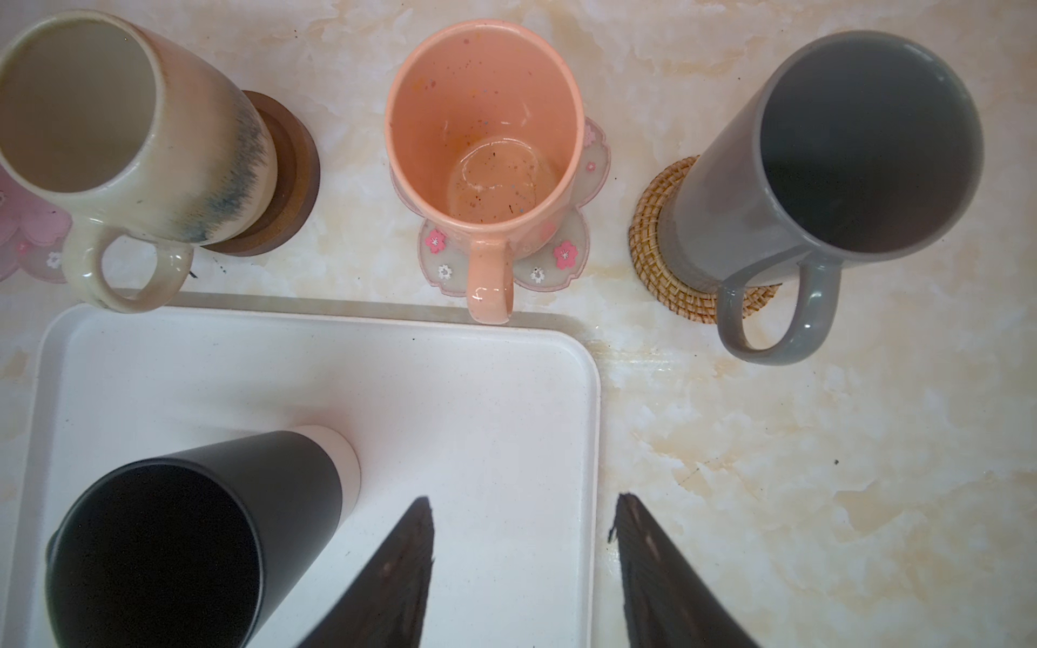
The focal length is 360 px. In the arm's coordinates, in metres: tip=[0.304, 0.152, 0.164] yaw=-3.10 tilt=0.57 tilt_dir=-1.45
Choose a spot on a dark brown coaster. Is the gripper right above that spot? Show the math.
Dark brown coaster: pixel (292, 185)
Going straight down, the gripper lands at: (530, 414)
Offset right in the image ~ -0.162 m
Offset up in the image ~ 0.146 m
Image right, in the arm's axes = (cos(yaw), sin(yaw)) = (cos(-3.10), sin(-3.10)) = (-0.999, -0.042)
Image up, in the arm's axes = (-sin(yaw), cos(yaw)) = (0.042, -0.999)
Move = offset right * image right + offset up * image up = -0.162 * (-0.999, -0.042) + 0.146 * (0.042, -0.999) = (0.168, -0.139) m
Target = tip + move = (0.304, 0.152) + (0.168, -0.139) = (0.472, 0.013) m
Distance to move = sqrt(0.168**2 + (-0.139)**2) = 0.218 m
Lined up (within 0.02 m)? 0.218 >= 0.02, so no
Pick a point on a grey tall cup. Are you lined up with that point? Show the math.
Grey tall cup: pixel (830, 168)
Going straight down, the gripper lands at: (530, 414)
Offset right in the image ~ 0.153 m
Offset up in the image ~ 0.125 m
Image right, in the arm's axes = (cos(yaw), sin(yaw)) = (cos(-3.10), sin(-3.10)) = (-0.999, -0.042)
Image up, in the arm's axes = (-sin(yaw), cos(yaw)) = (0.042, -0.999)
Move = offset right * image right + offset up * image up = 0.153 * (-0.999, -0.042) + 0.125 * (0.042, -0.999) = (-0.148, -0.131) m
Target = tip + move = (0.304, 0.152) + (-0.148, -0.131) = (0.156, 0.021) m
Distance to move = sqrt((-0.148)**2 + (-0.131)**2) = 0.198 m
Lined up (within 0.02 m)? 0.198 >= 0.02, so no
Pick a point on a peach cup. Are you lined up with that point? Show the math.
Peach cup: pixel (482, 141)
Going straight down, the gripper lands at: (530, 414)
Offset right in the image ~ -0.030 m
Offset up in the image ~ 0.169 m
Image right, in the arm's axes = (cos(yaw), sin(yaw)) = (cos(-3.10), sin(-3.10)) = (-0.999, -0.042)
Image up, in the arm's axes = (-sin(yaw), cos(yaw)) = (0.042, -0.999)
Move = offset right * image right + offset up * image up = -0.030 * (-0.999, -0.042) + 0.169 * (0.042, -0.999) = (0.037, -0.168) m
Target = tip + move = (0.304, 0.152) + (0.037, -0.168) = (0.341, -0.016) m
Distance to move = sqrt(0.037**2 + (-0.168)**2) = 0.172 m
Lined up (within 0.02 m)? 0.172 >= 0.02, so no
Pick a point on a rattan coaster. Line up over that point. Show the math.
Rattan coaster: pixel (651, 247)
Going straight down, the gripper lands at: (530, 414)
Offset right in the image ~ 0.082 m
Offset up in the image ~ 0.104 m
Image right, in the arm's axes = (cos(yaw), sin(yaw)) = (cos(-3.10), sin(-3.10)) = (-0.999, -0.042)
Image up, in the arm's axes = (-sin(yaw), cos(yaw)) = (0.042, -0.999)
Move = offset right * image right + offset up * image up = 0.082 * (-0.999, -0.042) + 0.104 * (0.042, -0.999) = (-0.078, -0.107) m
Target = tip + move = (0.304, 0.152) + (-0.078, -0.107) = (0.226, 0.045) m
Distance to move = sqrt((-0.078)**2 + (-0.107)**2) = 0.132 m
Lined up already (within 0.02 m)? 0.132 >= 0.02, so no
